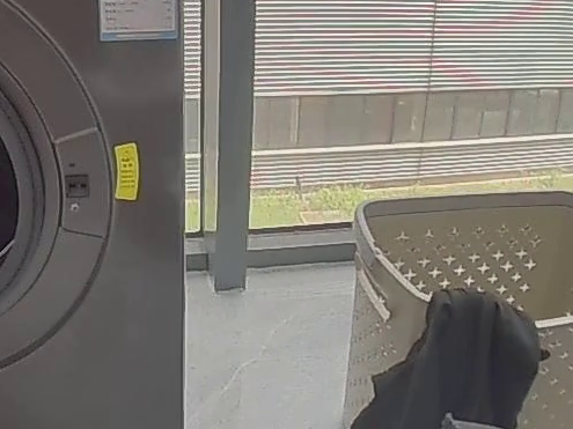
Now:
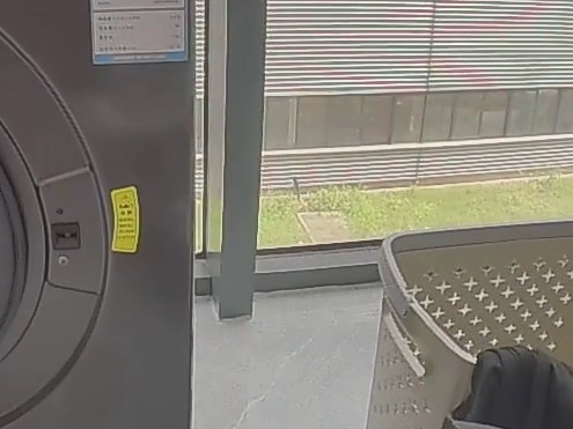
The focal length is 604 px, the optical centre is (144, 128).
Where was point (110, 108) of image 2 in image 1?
[114, 80]
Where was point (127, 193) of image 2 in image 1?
[129, 148]
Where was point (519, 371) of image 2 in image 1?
[467, 308]
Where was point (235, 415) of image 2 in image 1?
[228, 374]
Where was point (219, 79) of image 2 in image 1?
[212, 72]
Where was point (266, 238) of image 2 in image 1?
[259, 220]
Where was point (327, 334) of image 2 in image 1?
[314, 305]
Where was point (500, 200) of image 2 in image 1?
[480, 184]
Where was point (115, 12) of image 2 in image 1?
out of view
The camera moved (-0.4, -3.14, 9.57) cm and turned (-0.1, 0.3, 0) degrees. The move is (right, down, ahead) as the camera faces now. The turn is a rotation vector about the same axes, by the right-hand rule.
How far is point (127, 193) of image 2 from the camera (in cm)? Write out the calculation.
In image 1: (129, 148)
Lens distortion: small
Without the rotation = (129, 148) rotated by (0.1, -0.3, 0) degrees = (126, 147)
Parallax in y = 147 - 193 = -46 px
Pixels from centre = 147 - 128 = 19 px
Depth = (focal length * move down - pixels from centre * move ahead) / parallax = (604 * (-3.14) - 19 * 9.57) / (-46) = (-1896.56 - 181.83) / (-46) = -2078.39 / (-46) = 45.2 cm
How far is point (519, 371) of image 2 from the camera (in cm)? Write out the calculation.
In image 1: (467, 308)
Lens distortion: too large to triangulate
Depth ~ 43.8 cm
